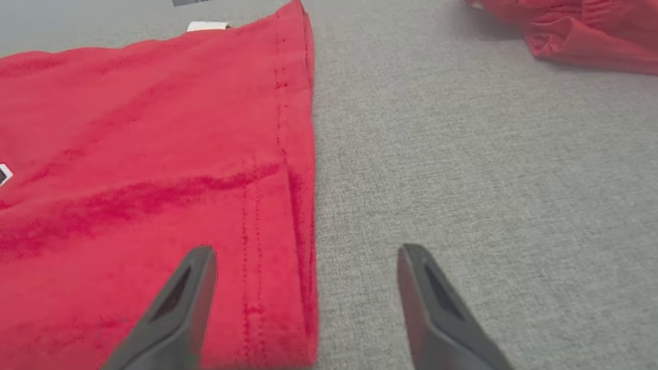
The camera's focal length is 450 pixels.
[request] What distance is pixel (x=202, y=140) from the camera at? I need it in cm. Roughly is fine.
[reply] about 20cm
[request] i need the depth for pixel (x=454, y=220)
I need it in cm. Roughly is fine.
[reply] about 17cm
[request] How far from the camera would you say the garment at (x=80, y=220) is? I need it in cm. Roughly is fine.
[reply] about 17cm
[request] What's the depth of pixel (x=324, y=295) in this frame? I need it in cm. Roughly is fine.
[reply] about 15cm
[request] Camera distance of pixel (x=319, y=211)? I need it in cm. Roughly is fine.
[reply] about 17cm
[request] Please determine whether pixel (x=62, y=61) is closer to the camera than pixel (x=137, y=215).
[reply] no
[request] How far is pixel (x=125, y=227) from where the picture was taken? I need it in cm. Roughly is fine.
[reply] about 17cm
